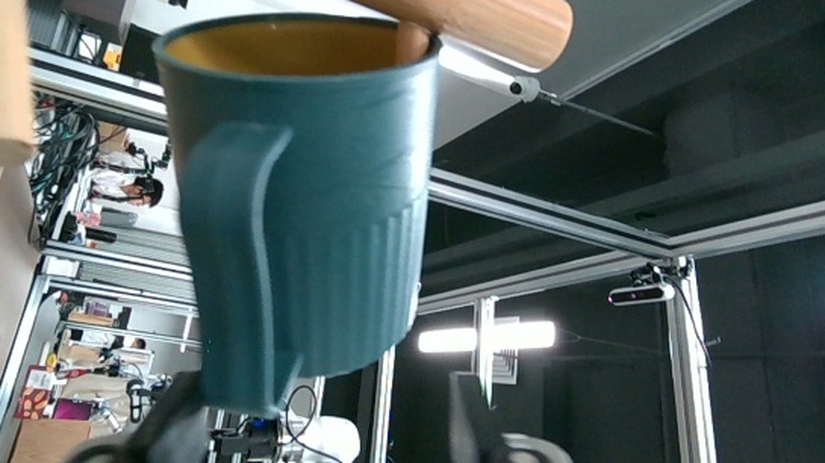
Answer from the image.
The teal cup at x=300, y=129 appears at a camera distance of 13.8 cm.
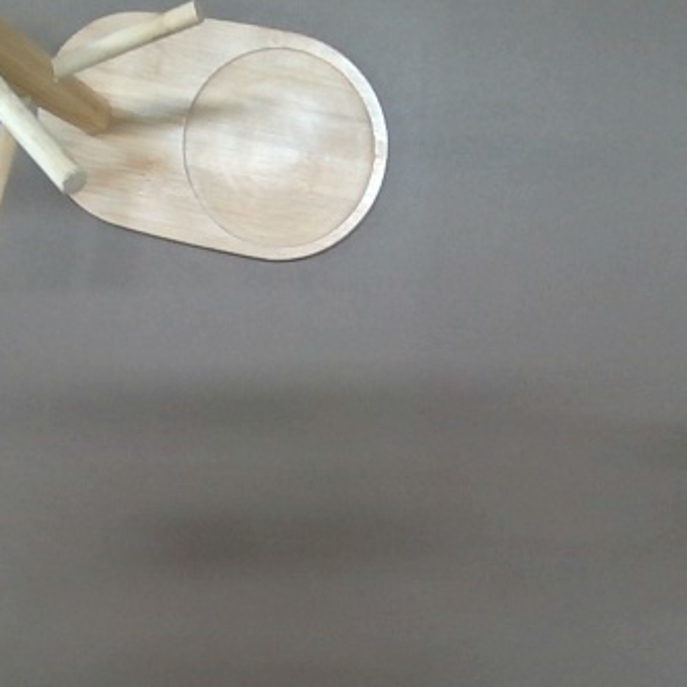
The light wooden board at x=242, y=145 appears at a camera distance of 49.9 cm.
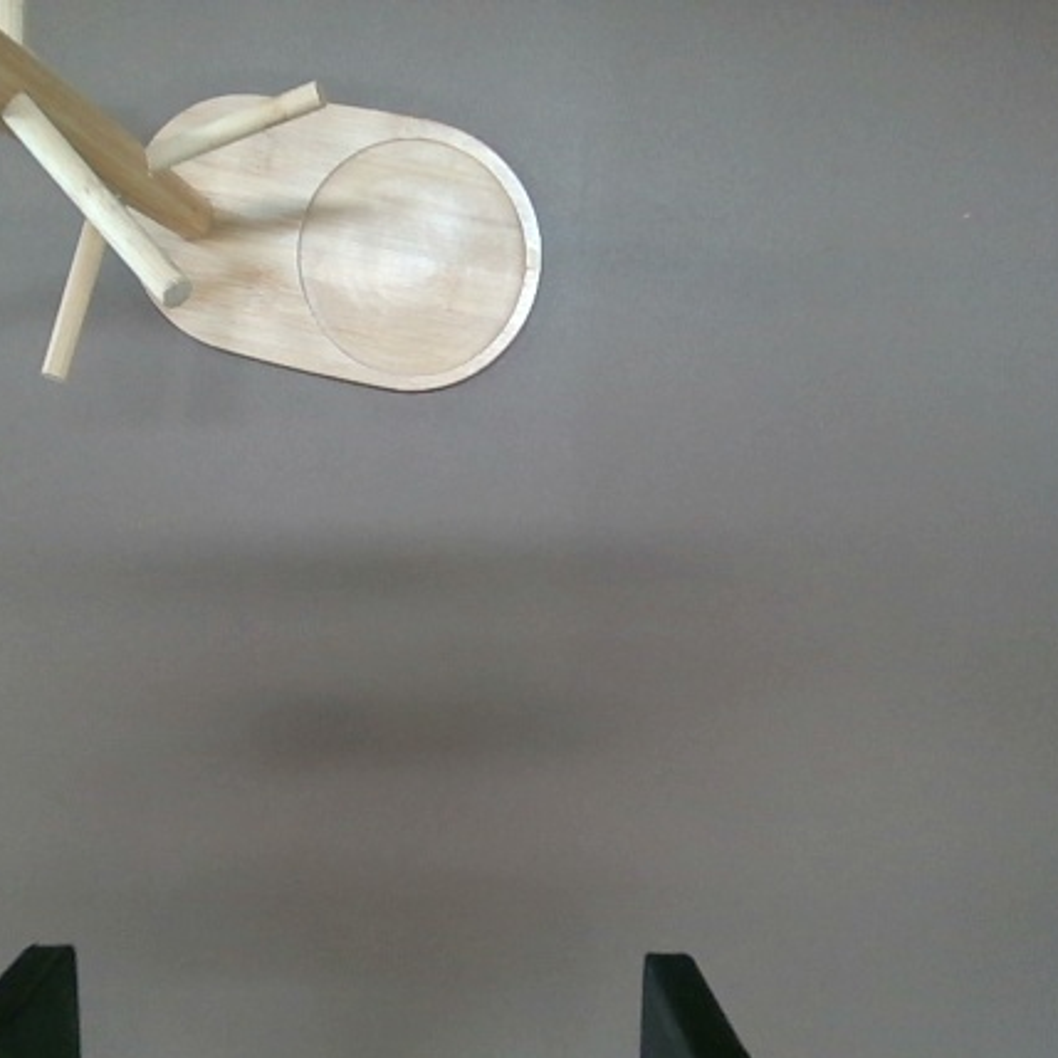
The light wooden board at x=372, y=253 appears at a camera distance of 50.3 cm.
